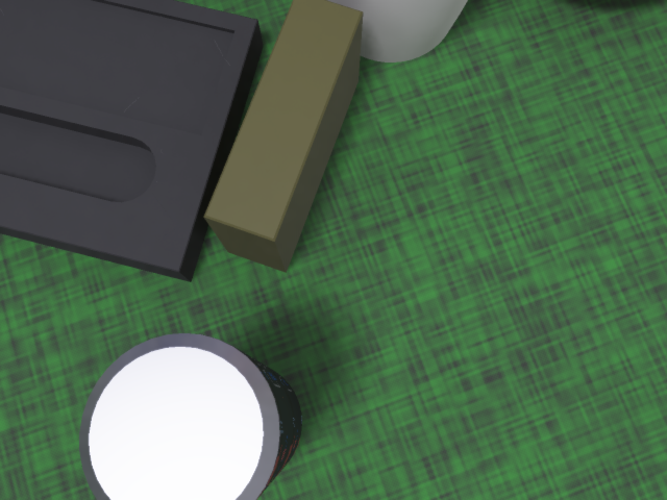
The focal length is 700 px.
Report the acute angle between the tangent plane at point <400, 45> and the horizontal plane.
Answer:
83°.
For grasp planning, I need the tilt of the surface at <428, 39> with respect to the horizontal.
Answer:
82°.
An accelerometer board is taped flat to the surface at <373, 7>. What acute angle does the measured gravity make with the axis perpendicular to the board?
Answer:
86°.
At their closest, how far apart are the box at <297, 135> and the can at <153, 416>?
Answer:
4.4cm.
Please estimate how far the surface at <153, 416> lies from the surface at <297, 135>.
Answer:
13.1cm.
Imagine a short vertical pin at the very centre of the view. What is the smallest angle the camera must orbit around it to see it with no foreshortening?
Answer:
77°.
